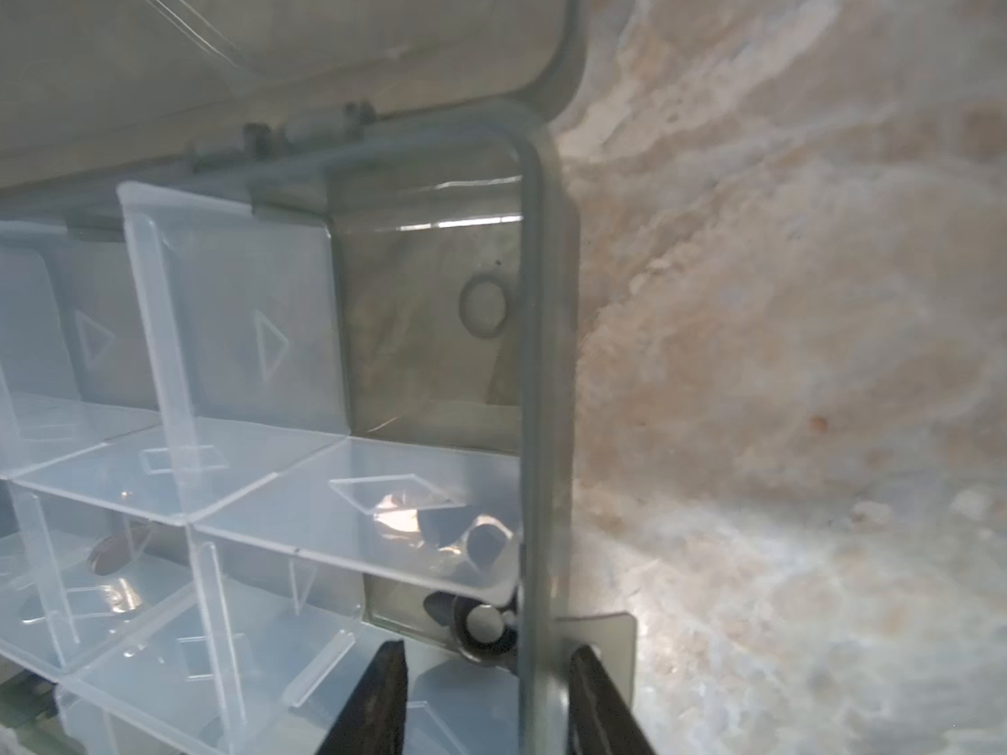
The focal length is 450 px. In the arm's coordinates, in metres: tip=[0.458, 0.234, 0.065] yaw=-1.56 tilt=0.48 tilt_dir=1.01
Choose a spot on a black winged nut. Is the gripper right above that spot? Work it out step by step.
Black winged nut: pixel (481, 627)
Spot straight below the gripper: (536, 560)
Offset right in the image ≈ -0.015 m
Offset up in the image ≈ -0.021 m
Image right, in the arm's axes = (cos(yaw), sin(yaw)) = (cos(-1.56), sin(-1.56)) = (0.011, -1.000)
Image up, in the arm's axes = (-sin(yaw), cos(yaw)) = (1.000, 0.011)
Move = offset right × image right + offset up × image up = -0.015 × (0.011, -1.000) + (-0.021) × (1.000, 0.011) = (-0.021, 0.015) m
Goal = tip + move = (0.458, 0.234) + (-0.021, 0.015) = (0.437, 0.249) m
Length of the move = √((-0.021)² + 0.015²) = 0.026 m
Lined up (within 0.02 m)? 0.026 ≥ 0.02, so no
